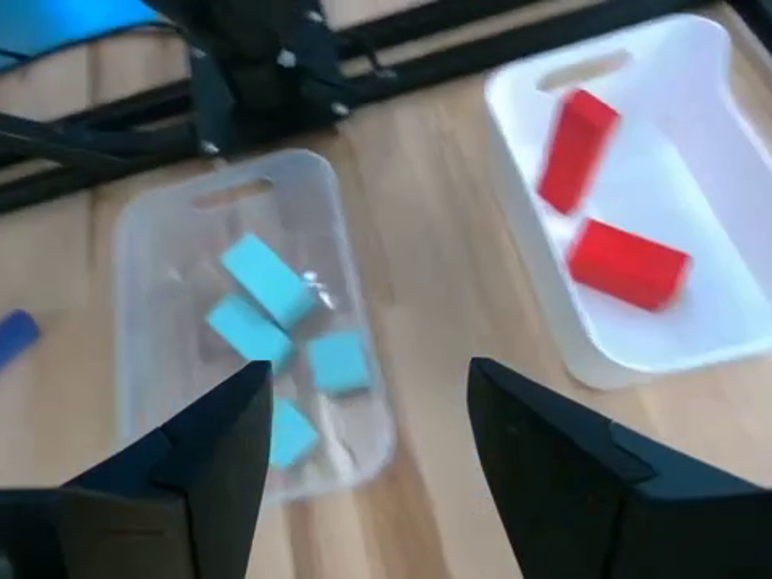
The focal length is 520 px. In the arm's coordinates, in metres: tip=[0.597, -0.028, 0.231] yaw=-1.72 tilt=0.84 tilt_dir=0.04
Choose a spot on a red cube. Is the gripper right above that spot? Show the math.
Red cube: pixel (623, 264)
Going straight down, the gripper lands at: (425, 490)
Offset right in the picture ≈ 0.127 m
Offset up in the picture ≈ 0.118 m
Picture right, in the arm's axes = (cos(yaw), sin(yaw)) = (cos(-1.72), sin(-1.72)) = (-0.149, -0.989)
Picture up, in the arm's axes = (-sin(yaw), cos(yaw)) = (0.989, -0.149)
Move = offset right · picture right + offset up · picture up = 0.127 · (-0.149, -0.989) + 0.118 · (0.989, -0.149) = (0.098, -0.143) m
Target = tip + move = (0.597, -0.028) + (0.098, -0.143) = (0.695, -0.171) m
Distance to move = √(0.098² + (-0.143)²) = 0.173 m
Lined up (within 0.02 m)? 0.173 ≥ 0.02, so no
